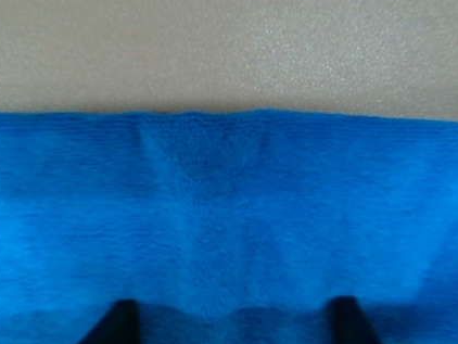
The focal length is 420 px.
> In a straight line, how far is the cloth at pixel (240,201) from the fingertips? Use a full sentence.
Distance from the claw tips to the cloth at pixel (240,201) is estimated at 2.1 in.
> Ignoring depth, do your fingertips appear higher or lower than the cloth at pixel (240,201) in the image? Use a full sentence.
In the image, the fingertips appear lower than the cloth at pixel (240,201).
